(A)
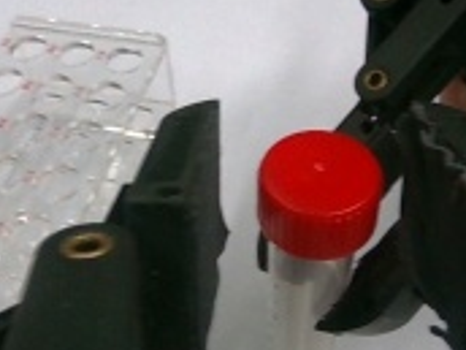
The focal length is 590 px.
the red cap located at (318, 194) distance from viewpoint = 9 cm
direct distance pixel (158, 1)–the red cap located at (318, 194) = 35 cm
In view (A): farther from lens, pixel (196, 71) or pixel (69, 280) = pixel (196, 71)
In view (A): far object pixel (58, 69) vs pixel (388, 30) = pixel (58, 69)
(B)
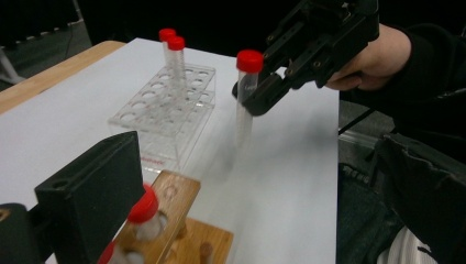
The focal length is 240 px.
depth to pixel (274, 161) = 33 cm
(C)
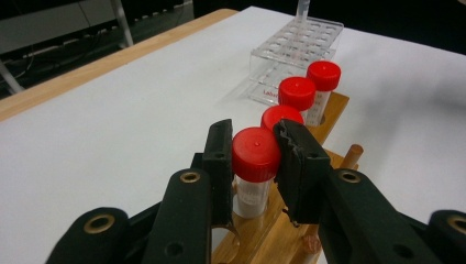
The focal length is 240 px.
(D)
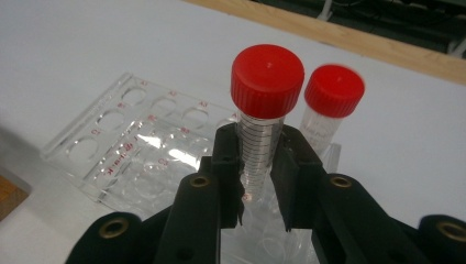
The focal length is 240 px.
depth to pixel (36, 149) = 22 cm
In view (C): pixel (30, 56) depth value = 167 cm
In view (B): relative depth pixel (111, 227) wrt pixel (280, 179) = -24 cm
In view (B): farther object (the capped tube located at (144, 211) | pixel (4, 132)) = pixel (4, 132)
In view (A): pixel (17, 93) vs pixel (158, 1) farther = pixel (158, 1)
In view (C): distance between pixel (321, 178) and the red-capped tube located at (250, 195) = 3 cm
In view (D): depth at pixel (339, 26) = 39 cm
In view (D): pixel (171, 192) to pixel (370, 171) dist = 18 cm
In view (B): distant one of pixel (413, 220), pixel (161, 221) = pixel (161, 221)
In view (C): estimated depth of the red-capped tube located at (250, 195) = 10 cm
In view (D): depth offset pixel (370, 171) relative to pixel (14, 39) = -11 cm
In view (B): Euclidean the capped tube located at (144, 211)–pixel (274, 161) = 23 cm
